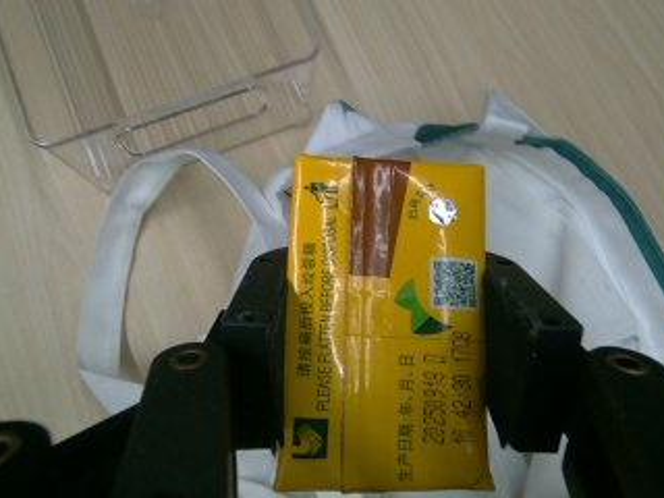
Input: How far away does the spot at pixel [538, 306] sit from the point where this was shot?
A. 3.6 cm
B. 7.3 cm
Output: B. 7.3 cm
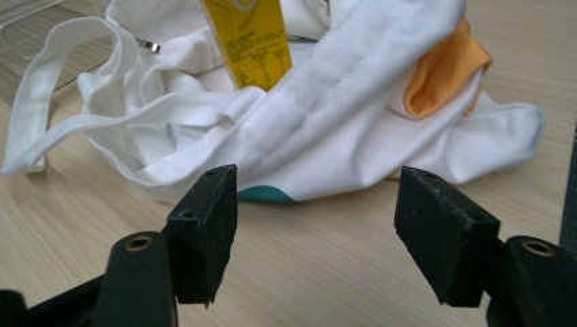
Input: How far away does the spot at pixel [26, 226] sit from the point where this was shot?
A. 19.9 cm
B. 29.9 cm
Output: A. 19.9 cm
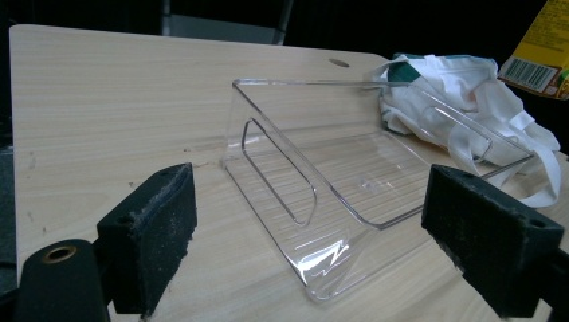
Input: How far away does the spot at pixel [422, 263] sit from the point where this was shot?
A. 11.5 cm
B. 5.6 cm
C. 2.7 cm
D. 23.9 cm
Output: D. 23.9 cm
